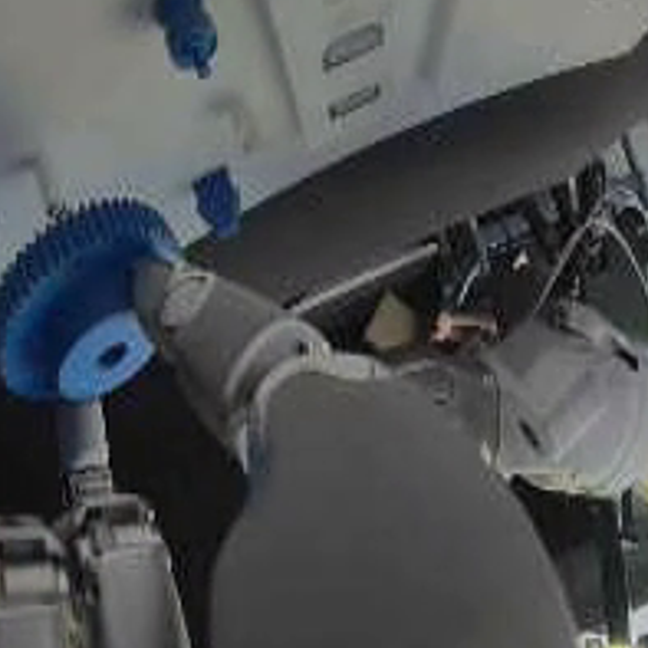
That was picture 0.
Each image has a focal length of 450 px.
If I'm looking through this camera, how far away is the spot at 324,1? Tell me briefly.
13.7 centimetres or so.
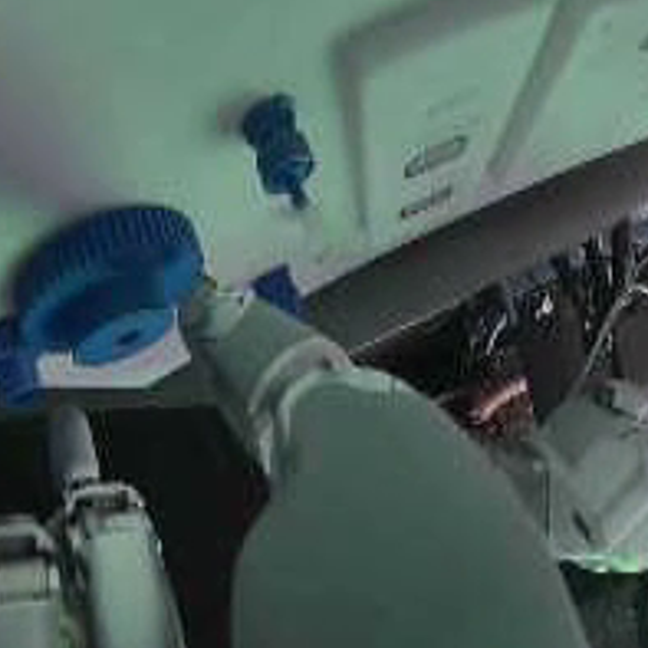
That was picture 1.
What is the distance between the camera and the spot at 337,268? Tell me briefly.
It's 25.7 centimetres away.
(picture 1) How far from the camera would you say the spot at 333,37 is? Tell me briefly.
10.0 centimetres, roughly.
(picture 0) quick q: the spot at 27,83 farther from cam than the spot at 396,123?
No
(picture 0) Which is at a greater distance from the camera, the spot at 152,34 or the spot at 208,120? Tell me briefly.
I think the spot at 208,120.
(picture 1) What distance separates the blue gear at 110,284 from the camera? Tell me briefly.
11.7 centimetres, roughly.
